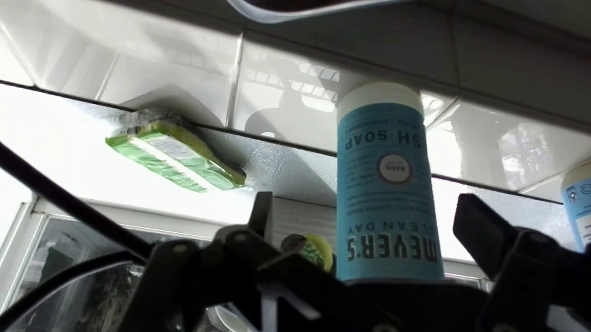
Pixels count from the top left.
Need the camera-distance difference: pixel (415,104) minus pixel (434,271). Round it. Reply in plain English.
From the camera, pixel (415,104) is more distant than pixel (434,271) by 0.05 m.
Along the viewing direction, how far away is pixel (210,140)? Round it. Reply in plain English.
Looking through the camera, pixel (210,140) is about 0.32 m away.
Please report the distance between the lens and pixel (283,111). Round it. Reply in plain English.
Along the camera's viewing axis, pixel (283,111) is 0.27 m out.
Is it pixel (105,149) or pixel (311,236) that's closer to the camera? Reply in plain English.
Depth-wise, of pixel (105,149) and pixel (311,236), the nearer is pixel (105,149).
What's the camera depth reading for pixel (68,224)? Round it. Reply in plain English.
Along the camera's viewing axis, pixel (68,224) is 0.56 m out.
Estimate the real-world distance between pixel (311,236) and pixel (105,149). Round it. Reply in plain English.
The direct distance between pixel (311,236) and pixel (105,149) works out to 0.25 m.
